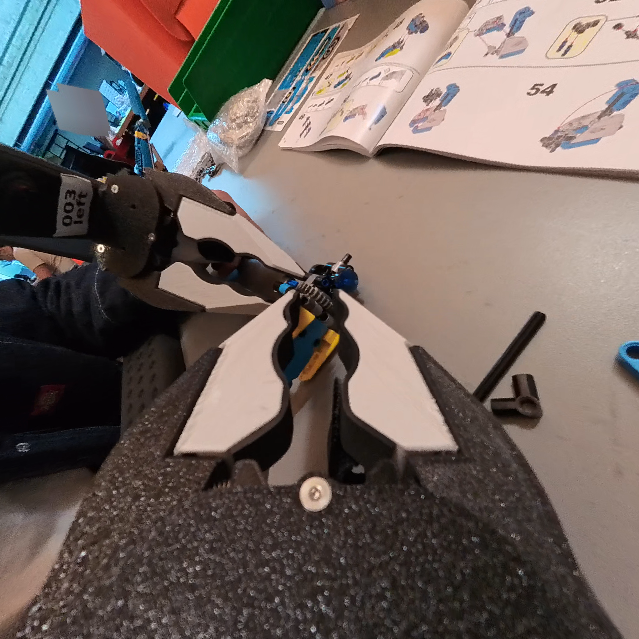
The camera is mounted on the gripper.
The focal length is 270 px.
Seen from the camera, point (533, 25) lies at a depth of 16 centimeters.
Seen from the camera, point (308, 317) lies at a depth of 15 centimeters.
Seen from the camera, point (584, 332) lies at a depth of 10 centimeters.
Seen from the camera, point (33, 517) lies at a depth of 26 centimeters.
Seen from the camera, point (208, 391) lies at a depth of 8 centimeters.
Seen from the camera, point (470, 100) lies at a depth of 17 centimeters.
